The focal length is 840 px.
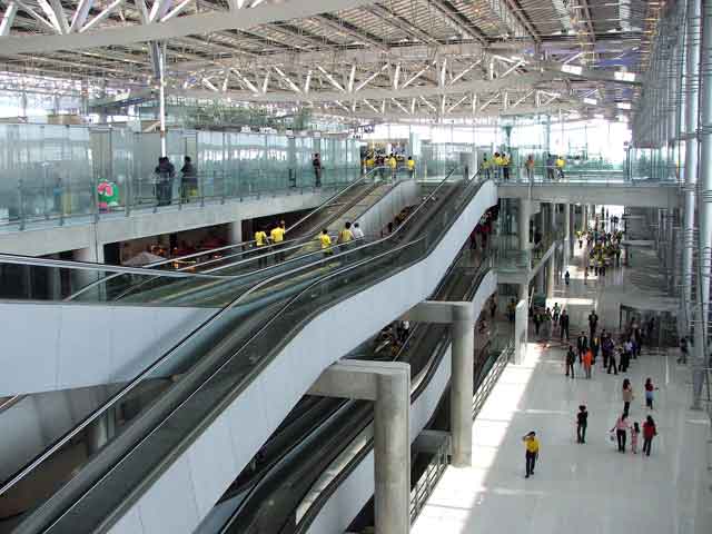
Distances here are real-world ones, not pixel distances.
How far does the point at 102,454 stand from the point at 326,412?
10.5 meters

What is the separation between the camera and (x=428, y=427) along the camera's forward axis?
21.9 metres

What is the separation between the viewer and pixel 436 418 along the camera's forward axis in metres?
22.6

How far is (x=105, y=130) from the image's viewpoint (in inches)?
687

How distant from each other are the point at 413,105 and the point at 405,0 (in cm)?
3346

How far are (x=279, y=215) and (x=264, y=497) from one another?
692 inches

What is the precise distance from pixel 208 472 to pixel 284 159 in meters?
18.3

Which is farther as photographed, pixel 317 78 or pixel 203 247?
pixel 317 78

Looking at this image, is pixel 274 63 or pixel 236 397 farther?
pixel 274 63

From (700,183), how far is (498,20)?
14.2 metres

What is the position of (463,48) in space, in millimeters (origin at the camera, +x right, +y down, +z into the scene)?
(4786, -9745, 37250)

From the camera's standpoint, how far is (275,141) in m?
25.3

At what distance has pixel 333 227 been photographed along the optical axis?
22.5 metres

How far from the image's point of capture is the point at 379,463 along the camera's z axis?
13703 mm

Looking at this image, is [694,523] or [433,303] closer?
[694,523]

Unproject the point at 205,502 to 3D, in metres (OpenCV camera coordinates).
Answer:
(-1.47, 2.30, 8.17)

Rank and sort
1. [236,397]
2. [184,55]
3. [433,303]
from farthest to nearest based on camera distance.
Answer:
[184,55], [433,303], [236,397]

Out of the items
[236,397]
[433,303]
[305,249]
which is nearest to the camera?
[236,397]

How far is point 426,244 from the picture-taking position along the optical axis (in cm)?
1855

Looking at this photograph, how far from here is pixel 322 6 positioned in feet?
56.3

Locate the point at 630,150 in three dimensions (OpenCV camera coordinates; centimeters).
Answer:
(1021, -433, 3111)

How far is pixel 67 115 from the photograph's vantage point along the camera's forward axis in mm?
26266

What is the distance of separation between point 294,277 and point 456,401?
7.32 meters
